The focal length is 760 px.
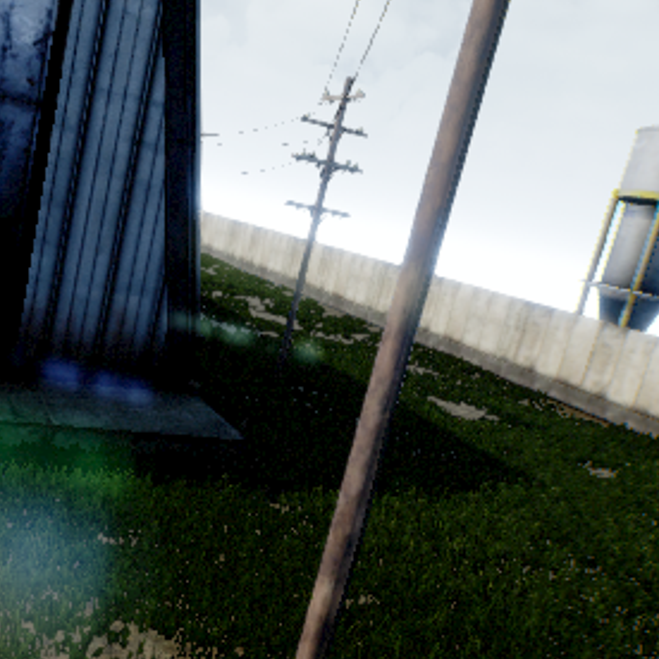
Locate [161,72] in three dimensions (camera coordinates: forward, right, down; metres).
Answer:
(17.03, -3.91, -5.80)

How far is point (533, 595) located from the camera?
13556 millimetres

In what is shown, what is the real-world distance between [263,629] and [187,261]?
1042 cm

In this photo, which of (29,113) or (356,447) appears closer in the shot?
(356,447)

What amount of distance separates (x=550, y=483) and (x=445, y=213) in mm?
17001

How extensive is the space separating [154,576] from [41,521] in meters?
1.90

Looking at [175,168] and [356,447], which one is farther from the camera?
[175,168]

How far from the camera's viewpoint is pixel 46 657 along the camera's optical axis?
8441mm

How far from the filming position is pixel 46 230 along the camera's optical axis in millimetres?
16478

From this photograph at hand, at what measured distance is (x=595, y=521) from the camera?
18711 millimetres

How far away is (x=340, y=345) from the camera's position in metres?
35.0

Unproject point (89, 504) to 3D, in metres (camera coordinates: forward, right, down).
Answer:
(12.40, -4.13, 3.01)

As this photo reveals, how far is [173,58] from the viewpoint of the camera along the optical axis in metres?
17.1

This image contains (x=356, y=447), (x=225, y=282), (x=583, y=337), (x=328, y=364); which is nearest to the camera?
(x=356, y=447)

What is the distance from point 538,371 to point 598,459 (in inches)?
447

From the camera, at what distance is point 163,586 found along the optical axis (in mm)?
10369

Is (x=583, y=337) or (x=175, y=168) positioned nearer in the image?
(x=175, y=168)

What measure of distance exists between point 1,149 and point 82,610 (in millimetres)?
10469

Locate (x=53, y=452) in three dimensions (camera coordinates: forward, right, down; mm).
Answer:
(13664, -5261, 2340)

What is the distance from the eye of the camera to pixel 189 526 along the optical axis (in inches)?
504

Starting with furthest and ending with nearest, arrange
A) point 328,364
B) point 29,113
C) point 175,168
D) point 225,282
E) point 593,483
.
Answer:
point 225,282, point 328,364, point 593,483, point 175,168, point 29,113

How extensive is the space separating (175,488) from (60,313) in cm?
580

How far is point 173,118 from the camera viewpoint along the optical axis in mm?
17412
